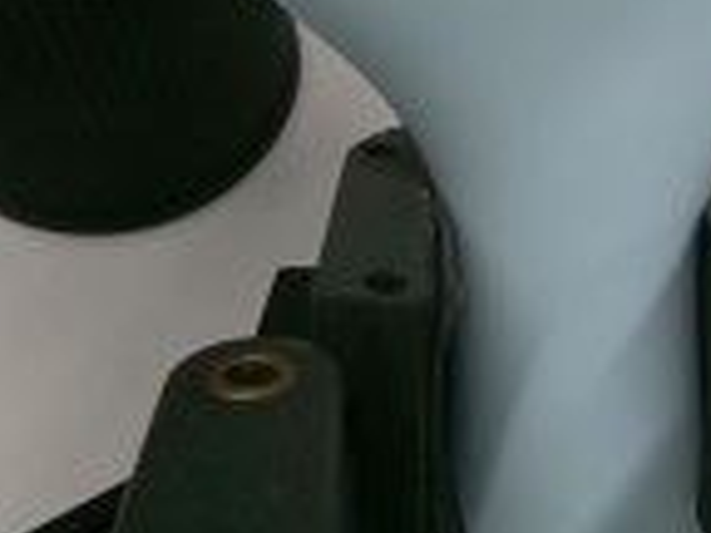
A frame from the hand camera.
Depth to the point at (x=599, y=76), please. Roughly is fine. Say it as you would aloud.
Eight centimetres
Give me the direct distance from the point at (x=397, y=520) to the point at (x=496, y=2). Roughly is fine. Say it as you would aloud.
Four centimetres
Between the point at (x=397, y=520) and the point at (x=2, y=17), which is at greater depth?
The point at (x=2, y=17)
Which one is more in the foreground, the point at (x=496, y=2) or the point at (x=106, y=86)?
The point at (x=496, y=2)
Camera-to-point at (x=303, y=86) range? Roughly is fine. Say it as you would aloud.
Twenty-five centimetres
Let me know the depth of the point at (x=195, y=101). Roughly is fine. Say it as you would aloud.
Twenty-one centimetres
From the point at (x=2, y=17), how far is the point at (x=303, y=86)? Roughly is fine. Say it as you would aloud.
Nine centimetres
